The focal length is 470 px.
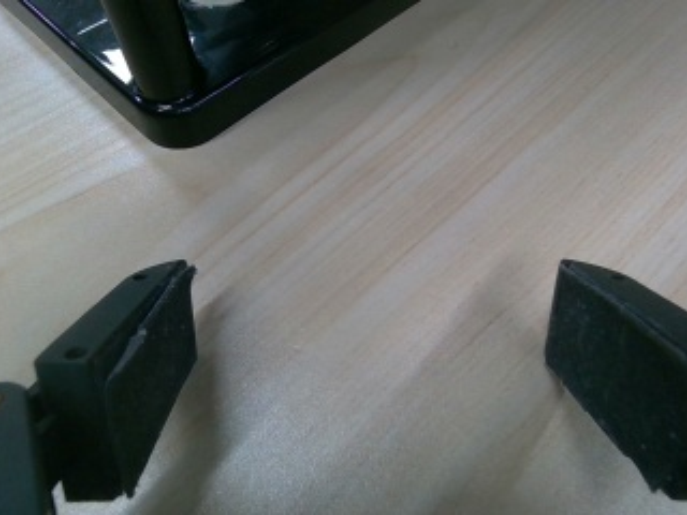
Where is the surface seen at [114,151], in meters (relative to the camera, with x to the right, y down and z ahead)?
(-0.064, -0.030, 0.128)

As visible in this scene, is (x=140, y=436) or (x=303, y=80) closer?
(x=140, y=436)

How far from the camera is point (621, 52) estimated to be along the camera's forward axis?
155 mm

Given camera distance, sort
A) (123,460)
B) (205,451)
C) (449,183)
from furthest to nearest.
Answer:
(449,183) > (205,451) > (123,460)

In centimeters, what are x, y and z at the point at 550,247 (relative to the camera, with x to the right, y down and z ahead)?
(5.2, -0.2, 11.9)

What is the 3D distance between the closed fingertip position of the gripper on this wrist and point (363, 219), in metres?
0.018

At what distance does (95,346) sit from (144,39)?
0.261 feet

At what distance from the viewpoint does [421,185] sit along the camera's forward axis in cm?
12.6

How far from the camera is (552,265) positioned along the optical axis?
0.117 meters

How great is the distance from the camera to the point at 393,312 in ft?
0.357

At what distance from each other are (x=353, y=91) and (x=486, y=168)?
4.6 centimetres

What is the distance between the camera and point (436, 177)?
0.420 ft

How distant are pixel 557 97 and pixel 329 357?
0.106m

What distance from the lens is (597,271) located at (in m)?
0.084

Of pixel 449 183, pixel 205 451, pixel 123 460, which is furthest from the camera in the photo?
pixel 449 183

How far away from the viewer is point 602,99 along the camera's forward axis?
0.144 meters

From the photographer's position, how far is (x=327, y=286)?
11.1 cm

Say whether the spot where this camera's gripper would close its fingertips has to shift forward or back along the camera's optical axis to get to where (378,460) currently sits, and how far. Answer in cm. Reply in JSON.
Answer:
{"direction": "back", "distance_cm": 2.0}

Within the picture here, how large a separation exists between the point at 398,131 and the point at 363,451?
0.087 metres

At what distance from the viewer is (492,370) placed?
10.3cm

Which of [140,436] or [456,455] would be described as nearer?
[140,436]

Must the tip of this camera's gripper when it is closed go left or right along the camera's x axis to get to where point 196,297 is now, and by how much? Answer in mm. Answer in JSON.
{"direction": "left", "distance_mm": 40}

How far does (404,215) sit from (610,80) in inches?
3.37

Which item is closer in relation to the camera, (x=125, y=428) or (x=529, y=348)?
(x=125, y=428)

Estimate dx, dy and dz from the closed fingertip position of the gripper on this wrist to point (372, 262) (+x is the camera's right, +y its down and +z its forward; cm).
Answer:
(0.2, -0.6, 0.1)

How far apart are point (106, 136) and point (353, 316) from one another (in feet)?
0.288

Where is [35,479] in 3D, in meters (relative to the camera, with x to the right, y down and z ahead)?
(-0.031, 0.023, 0.046)
